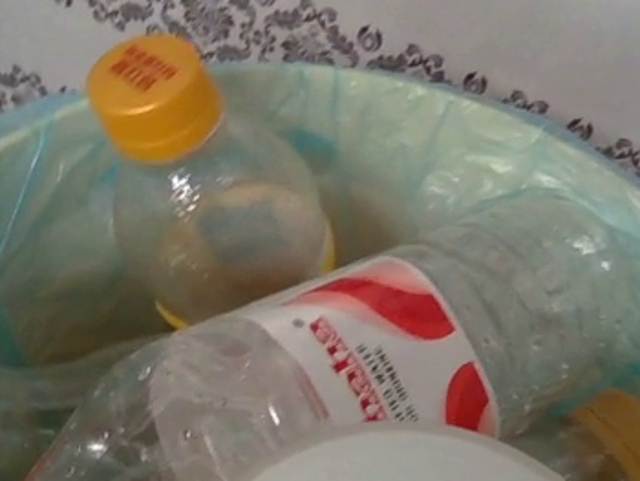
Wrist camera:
Mirror this picture across its vertical midline: is the orange cap at (152, 97) now right or left of centre? -> right
Which direction of camera yaw, left or right, would bring the orange cap at (152, 97) closer to the middle of the image? -> left
